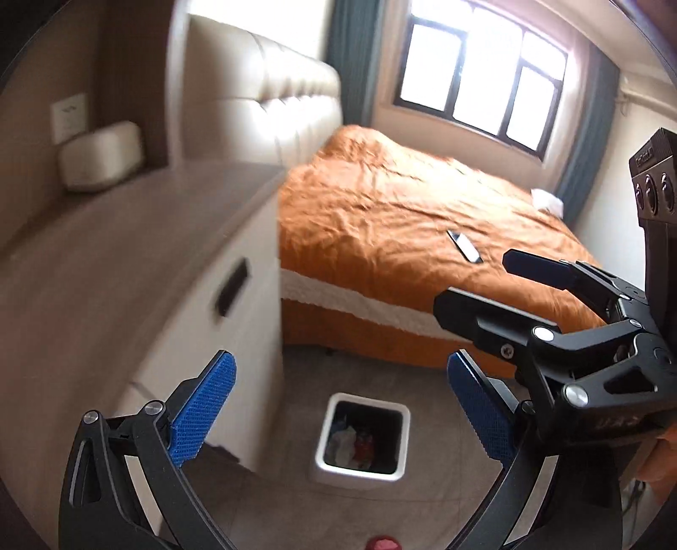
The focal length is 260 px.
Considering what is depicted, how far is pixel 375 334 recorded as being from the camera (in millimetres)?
791

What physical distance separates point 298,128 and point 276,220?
728 mm

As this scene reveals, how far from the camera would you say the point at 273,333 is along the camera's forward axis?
1.753ft

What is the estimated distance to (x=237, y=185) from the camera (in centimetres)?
28.4

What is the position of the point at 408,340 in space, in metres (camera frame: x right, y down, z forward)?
(0.219, 0.179, 0.782)

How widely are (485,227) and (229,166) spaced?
100.4 centimetres

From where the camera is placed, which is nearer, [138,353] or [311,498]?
[138,353]

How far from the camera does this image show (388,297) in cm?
69.4

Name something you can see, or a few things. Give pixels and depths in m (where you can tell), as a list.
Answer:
- red slipper [383,543]
- white square trash bin [367,438]: 0.701 m

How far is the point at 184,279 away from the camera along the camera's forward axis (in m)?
0.162

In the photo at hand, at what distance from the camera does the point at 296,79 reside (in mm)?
827

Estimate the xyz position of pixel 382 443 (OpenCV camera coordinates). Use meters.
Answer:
(0.134, 0.496, 0.692)

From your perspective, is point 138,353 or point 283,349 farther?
point 283,349

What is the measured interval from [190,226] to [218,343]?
139 millimetres

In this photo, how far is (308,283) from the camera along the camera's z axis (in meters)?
0.689

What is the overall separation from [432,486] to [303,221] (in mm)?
987

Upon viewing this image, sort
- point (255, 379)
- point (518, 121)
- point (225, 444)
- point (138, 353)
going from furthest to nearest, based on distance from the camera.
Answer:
1. point (518, 121)
2. point (255, 379)
3. point (225, 444)
4. point (138, 353)

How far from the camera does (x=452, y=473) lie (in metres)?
0.693
